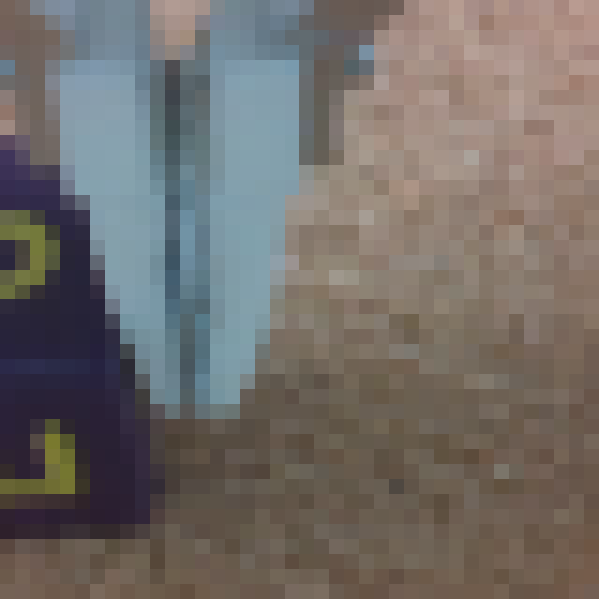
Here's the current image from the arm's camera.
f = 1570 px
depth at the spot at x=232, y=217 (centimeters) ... 21.6
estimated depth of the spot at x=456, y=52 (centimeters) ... 24.0
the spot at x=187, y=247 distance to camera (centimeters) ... 23.0
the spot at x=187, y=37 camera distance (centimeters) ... 24.2
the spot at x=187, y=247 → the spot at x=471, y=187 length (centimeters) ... 4.2
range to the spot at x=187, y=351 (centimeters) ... 23.6
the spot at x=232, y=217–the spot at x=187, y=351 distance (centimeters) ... 2.8
